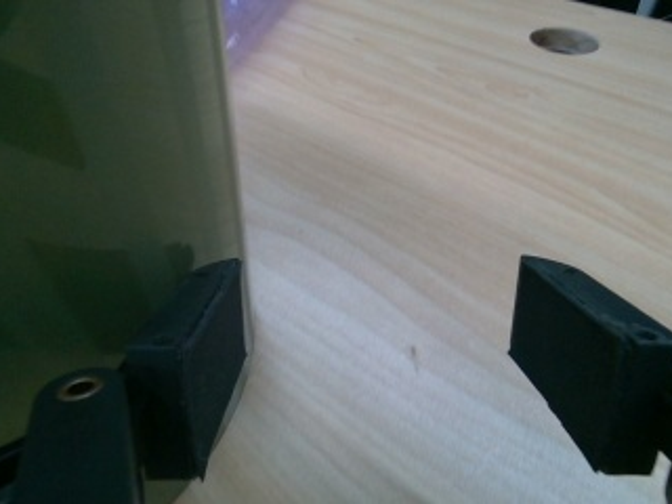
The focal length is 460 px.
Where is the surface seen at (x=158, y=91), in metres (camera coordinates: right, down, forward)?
(-0.036, -0.033, 0.092)

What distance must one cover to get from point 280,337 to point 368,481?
0.06 meters

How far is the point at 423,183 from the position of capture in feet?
0.74

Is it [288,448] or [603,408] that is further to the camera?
[288,448]

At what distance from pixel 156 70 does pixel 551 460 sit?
149 millimetres

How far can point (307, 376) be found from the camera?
15.8cm

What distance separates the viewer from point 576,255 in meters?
0.19

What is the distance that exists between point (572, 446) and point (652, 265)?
0.305 feet

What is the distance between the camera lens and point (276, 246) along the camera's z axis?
200 millimetres

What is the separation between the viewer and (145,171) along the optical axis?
9.9 centimetres

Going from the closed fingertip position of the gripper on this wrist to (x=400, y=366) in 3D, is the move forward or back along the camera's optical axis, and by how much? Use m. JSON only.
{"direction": "forward", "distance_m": 0.047}

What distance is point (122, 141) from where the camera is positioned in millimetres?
92

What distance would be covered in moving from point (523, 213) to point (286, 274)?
11.3 centimetres

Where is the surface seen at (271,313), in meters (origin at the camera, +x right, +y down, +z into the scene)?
(-0.025, 0.024, 0.176)

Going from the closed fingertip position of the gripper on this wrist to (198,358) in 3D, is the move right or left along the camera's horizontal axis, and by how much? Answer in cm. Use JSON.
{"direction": "left", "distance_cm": 3.1}

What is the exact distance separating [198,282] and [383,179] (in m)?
0.16

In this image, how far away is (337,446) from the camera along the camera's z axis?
14.2cm

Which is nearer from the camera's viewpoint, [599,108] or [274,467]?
[274,467]

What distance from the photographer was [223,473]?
137mm

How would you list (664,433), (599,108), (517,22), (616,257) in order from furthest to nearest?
(517,22) → (599,108) → (616,257) → (664,433)

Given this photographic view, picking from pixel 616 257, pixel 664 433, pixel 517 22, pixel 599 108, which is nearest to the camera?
pixel 664 433

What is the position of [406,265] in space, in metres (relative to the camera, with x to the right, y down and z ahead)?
(0.029, 0.006, 0.191)

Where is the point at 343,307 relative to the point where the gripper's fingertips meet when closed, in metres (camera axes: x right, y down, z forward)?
(-0.006, 0.015, 0.065)

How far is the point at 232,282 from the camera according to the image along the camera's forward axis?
0.09 metres

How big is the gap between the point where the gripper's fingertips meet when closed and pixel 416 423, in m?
0.06

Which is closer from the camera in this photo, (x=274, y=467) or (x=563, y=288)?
(x=563, y=288)

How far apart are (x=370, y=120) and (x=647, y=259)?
15.7cm
